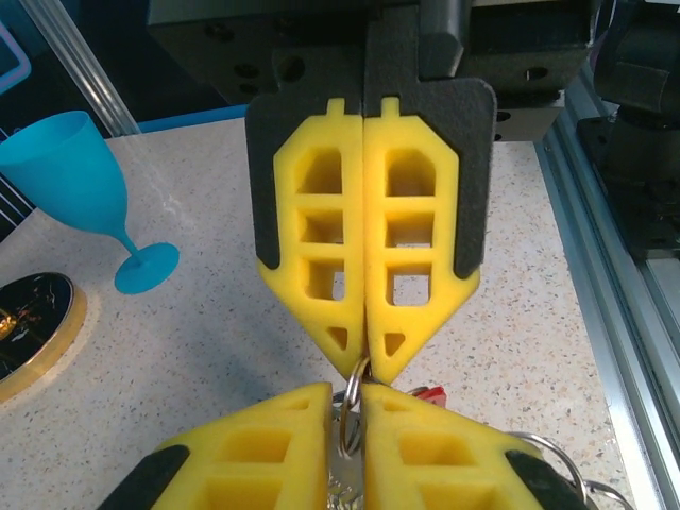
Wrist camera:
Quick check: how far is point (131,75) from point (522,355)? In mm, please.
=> about 772 millimeters
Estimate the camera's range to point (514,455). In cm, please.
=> about 6.2 centimeters
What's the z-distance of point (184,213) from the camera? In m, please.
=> about 0.515 meters
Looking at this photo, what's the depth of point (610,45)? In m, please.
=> about 0.299 meters
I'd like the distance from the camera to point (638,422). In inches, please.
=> about 9.6 inches
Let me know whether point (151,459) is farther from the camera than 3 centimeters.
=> yes
